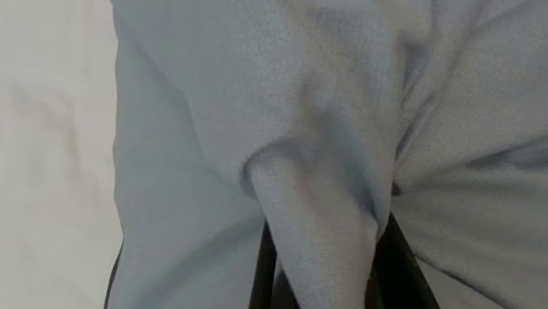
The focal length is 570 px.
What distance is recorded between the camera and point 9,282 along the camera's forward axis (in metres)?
0.487

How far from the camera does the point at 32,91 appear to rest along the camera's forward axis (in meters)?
0.590

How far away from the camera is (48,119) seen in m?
0.570

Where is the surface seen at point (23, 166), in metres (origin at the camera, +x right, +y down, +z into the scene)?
(-0.239, 0.012, 0.547)

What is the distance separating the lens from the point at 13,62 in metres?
0.615

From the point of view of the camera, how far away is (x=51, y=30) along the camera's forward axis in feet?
2.060

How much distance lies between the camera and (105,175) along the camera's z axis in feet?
1.722

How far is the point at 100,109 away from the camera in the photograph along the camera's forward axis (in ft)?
1.851

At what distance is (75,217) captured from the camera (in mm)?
509

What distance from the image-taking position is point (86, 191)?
20.47 inches
